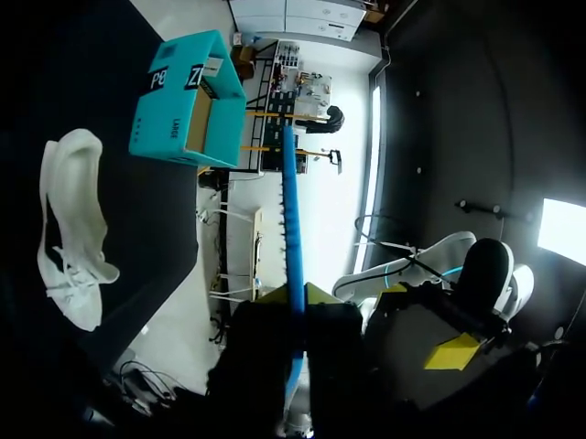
From the lens, the point at 244,123 is about 9.5 feet away.
The distance separating the point at 244,123 and the point at 187,268 is roughly 9.6 feet.
The photo places the point at 447,207 at a depth of 7.4 feet.
Between the point at 453,201 and the point at 180,177, the one lying at greater depth is the point at 453,201.
From where the picture was taken, the point at 348,236 is about 11.2 feet away.
